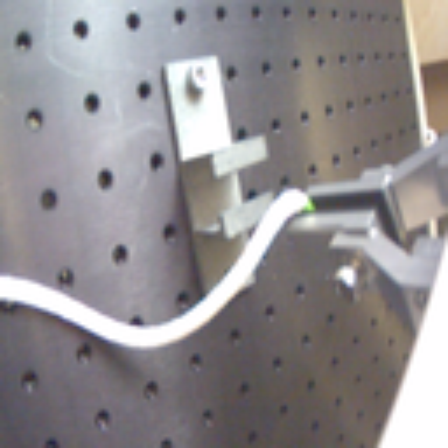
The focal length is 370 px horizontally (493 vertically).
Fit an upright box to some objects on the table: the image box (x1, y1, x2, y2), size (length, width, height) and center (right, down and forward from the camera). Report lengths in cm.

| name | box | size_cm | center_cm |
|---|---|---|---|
| silver metal bracket | [164, 56, 273, 294] | [7.7, 2.9, 2.8] | [-0.1, -1.8, 15.7] |

